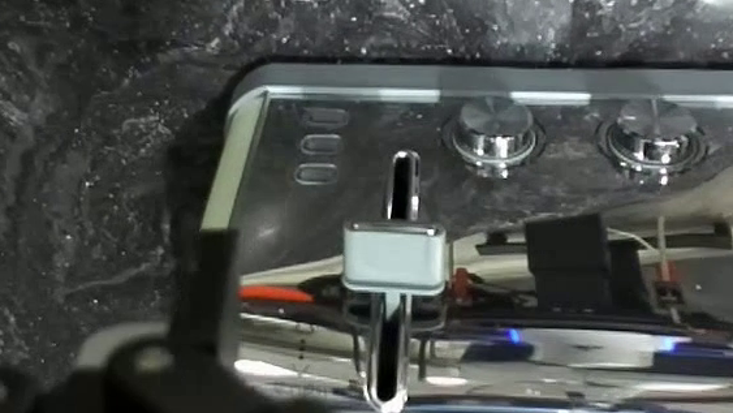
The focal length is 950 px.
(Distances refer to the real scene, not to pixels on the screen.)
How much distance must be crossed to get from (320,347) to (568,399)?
0.077 meters

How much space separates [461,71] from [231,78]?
0.331 feet

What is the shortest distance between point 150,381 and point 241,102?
0.284 meters

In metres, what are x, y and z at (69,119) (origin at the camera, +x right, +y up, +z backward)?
(-0.138, 0.041, -0.436)

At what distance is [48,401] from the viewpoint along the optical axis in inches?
4.46

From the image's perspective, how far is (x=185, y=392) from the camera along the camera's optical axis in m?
0.108

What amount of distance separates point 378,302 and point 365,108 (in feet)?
0.320

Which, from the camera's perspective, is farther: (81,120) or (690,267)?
(81,120)

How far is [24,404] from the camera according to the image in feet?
0.348

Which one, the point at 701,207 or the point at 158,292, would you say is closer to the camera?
the point at 701,207

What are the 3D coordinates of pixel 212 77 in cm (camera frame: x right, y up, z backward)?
(-6.8, 5.7, -41.4)

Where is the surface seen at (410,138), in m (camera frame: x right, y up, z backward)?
(0.016, 0.026, -0.362)

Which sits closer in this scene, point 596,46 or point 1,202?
point 596,46

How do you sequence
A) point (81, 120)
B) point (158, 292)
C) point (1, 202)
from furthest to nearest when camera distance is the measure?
1. point (158, 292)
2. point (1, 202)
3. point (81, 120)

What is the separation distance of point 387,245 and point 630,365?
0.085 meters

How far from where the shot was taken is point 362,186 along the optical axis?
0.342 meters

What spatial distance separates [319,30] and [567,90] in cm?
10.3

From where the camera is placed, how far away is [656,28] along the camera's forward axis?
0.385m

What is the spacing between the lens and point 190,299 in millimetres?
131

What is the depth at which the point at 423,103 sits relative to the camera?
1.232ft

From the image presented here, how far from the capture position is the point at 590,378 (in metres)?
0.302

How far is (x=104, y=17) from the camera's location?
0.399 meters

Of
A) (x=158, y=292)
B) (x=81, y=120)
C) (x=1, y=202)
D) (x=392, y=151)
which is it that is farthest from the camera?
(x=158, y=292)
